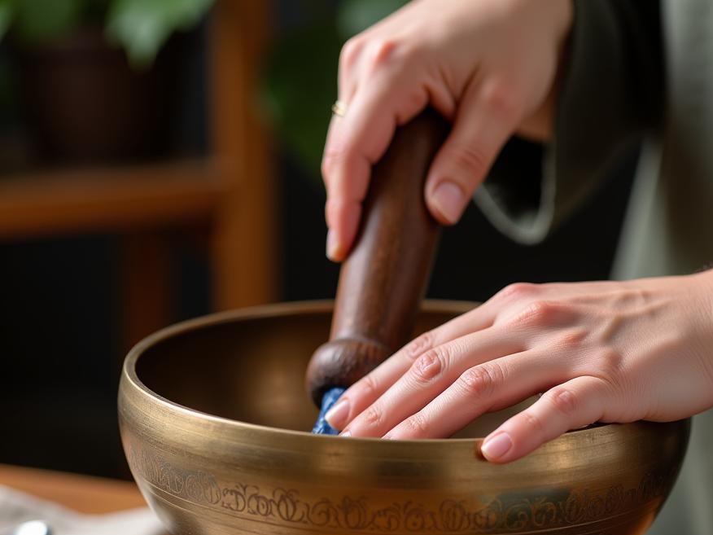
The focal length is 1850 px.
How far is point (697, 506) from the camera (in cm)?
102.4
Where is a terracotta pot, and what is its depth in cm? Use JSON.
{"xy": [96, 99], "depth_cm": 168.0}
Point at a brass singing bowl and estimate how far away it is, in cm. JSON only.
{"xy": [369, 488], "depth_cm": 64.3}
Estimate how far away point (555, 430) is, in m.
0.665
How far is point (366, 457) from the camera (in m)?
0.643
